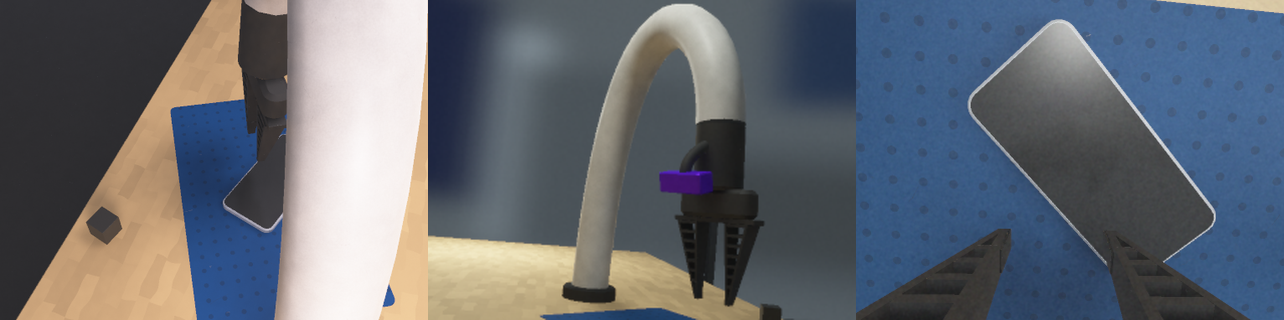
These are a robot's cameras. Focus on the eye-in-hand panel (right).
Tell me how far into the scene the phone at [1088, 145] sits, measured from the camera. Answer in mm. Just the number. 169
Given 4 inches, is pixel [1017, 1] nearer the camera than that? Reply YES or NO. NO.
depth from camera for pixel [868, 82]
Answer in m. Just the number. 0.169
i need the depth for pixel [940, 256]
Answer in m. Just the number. 0.190
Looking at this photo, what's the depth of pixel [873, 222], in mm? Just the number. 185
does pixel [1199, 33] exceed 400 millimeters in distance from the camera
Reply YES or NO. NO.
